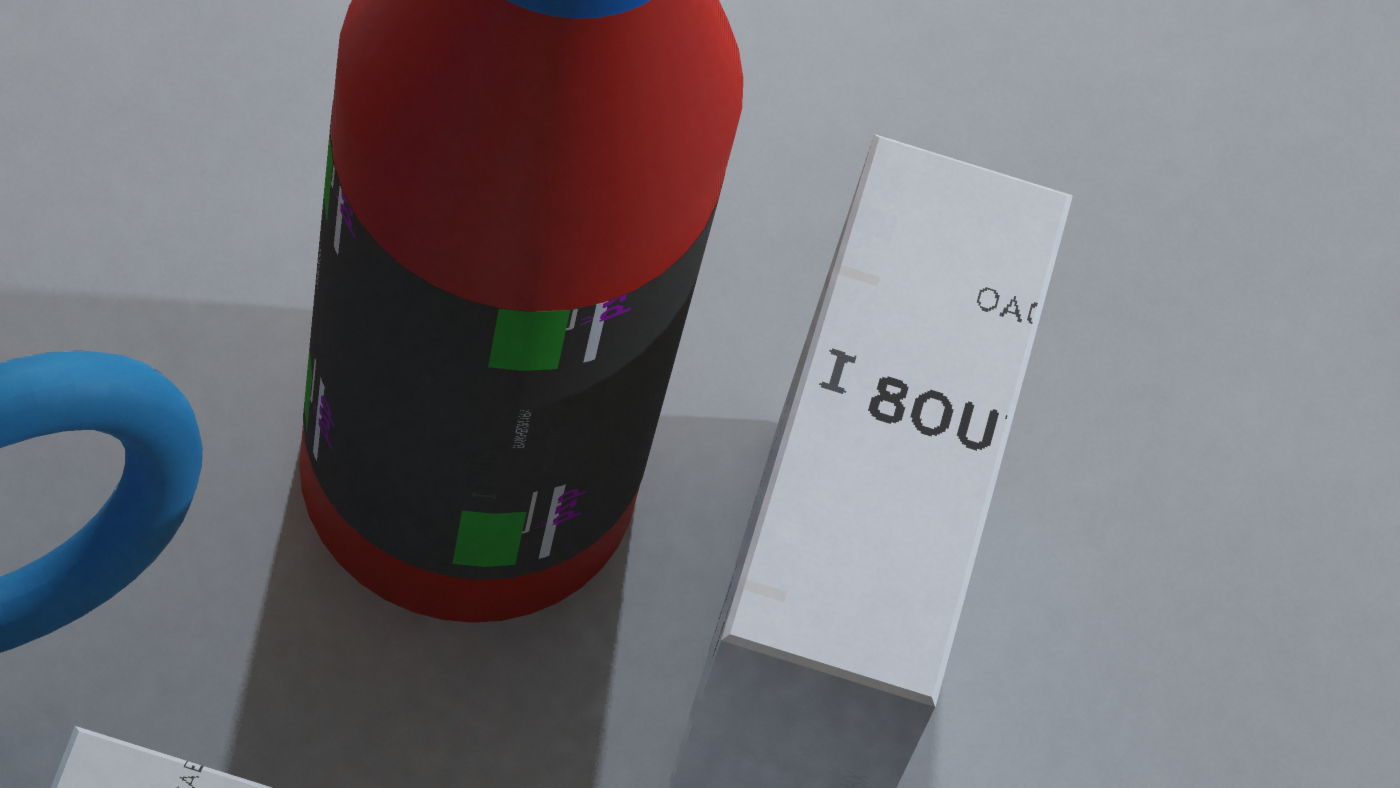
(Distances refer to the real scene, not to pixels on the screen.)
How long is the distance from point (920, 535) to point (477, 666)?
0.321 feet

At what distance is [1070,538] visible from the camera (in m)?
0.571

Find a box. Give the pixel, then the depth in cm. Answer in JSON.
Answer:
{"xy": [876, 481], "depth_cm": 47.6}

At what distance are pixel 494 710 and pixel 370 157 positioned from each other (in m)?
0.115

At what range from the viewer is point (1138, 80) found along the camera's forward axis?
0.611 meters

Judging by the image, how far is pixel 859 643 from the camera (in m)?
0.466

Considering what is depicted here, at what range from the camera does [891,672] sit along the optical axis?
0.465 meters

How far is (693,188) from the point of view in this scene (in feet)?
1.513

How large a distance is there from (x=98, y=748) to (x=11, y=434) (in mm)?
41

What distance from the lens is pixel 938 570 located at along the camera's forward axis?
0.472m

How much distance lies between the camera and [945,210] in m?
0.496

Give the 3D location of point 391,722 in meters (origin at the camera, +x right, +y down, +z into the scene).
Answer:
(-0.044, 0.047, 0.543)

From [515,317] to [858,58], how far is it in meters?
0.150

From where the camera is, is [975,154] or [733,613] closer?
[733,613]

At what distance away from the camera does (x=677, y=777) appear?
0.503 m

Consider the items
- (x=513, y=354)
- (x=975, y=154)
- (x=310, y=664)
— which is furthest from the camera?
(x=975, y=154)

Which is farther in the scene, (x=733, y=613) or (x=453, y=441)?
(x=453, y=441)

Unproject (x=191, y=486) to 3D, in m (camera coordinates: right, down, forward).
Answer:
(-0.066, 0.012, 0.497)
